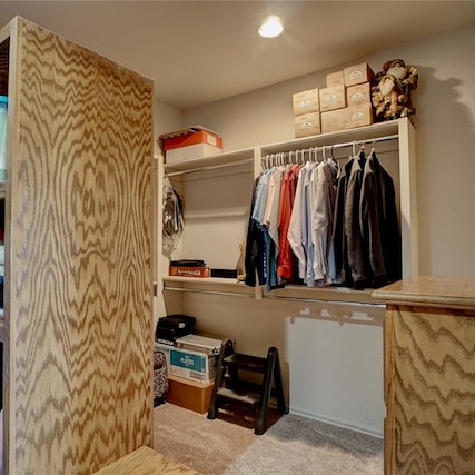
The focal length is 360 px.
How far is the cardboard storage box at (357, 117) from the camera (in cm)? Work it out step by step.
Edges: (344, 115), (372, 115)
Real size ≈ 17.5 cm
Size in pixels = 372 − 344 = 28 px
Depth = focal length × real size / size in pixels = 360 × 17.5 / 28 = 225.0 cm
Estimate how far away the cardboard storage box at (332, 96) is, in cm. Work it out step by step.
Edges: (332, 86), (332, 110)
Real size ≈ 15.9 cm
Size in pixels = 110 − 86 = 24 px
Depth = focal length × real size / size in pixels = 360 × 15.9 / 24 = 238.5 cm
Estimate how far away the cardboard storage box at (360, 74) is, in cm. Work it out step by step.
Edges: (343, 78), (373, 71)
Real size ≈ 19.4 cm
Size in pixels = √((373 − 343)² + (78 − 71)²) = 31 px
Depth = focal length × real size / size in pixels = 360 × 19.4 / 31 = 225.3 cm
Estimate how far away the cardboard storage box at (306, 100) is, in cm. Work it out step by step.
Edges: (306, 90), (306, 114)
Real size ≈ 16.5 cm
Size in pixels = 114 − 90 = 24 px
Depth = focal length × real size / size in pixels = 360 × 16.5 / 24 = 247.5 cm
